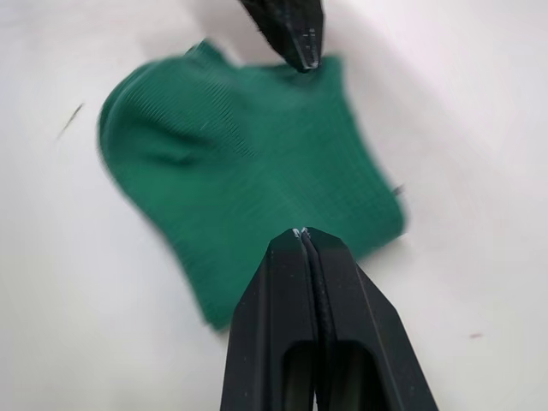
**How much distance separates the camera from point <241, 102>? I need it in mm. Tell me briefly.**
Somewhere near 145 mm.

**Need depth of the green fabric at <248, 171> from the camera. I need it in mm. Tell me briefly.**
Around 140 mm.

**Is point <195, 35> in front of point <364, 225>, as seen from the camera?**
no

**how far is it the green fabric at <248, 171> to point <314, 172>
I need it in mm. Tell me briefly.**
My estimate is 28 mm.

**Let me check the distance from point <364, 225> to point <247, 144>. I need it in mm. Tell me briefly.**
Around 58 mm.

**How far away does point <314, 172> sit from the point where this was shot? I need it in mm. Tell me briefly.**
Around 141 mm.

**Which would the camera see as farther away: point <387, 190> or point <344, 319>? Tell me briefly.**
Point <387, 190>, it's more distant.

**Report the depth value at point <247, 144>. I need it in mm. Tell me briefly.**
Around 142 mm.

